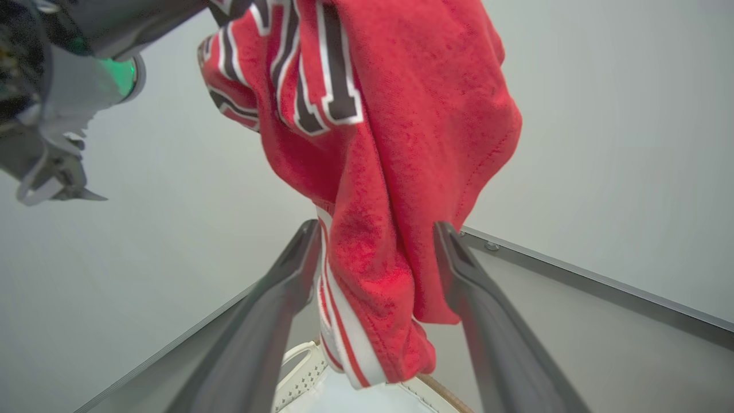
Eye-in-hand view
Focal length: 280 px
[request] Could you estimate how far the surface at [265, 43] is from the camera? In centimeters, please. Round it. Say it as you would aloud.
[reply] ten centimetres
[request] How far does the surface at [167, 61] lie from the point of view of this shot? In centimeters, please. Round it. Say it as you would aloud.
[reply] forty centimetres
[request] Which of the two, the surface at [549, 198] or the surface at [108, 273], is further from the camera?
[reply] the surface at [549, 198]
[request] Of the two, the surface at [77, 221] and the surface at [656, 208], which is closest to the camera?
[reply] the surface at [77, 221]
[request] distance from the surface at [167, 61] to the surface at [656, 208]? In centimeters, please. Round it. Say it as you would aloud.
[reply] eighty-two centimetres
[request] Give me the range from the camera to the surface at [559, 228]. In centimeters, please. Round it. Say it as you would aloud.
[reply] fifty-nine centimetres
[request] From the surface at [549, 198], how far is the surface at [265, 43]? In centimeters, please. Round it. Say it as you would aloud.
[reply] sixty-three centimetres
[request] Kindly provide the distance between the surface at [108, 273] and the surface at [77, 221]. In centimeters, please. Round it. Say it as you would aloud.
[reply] ten centimetres
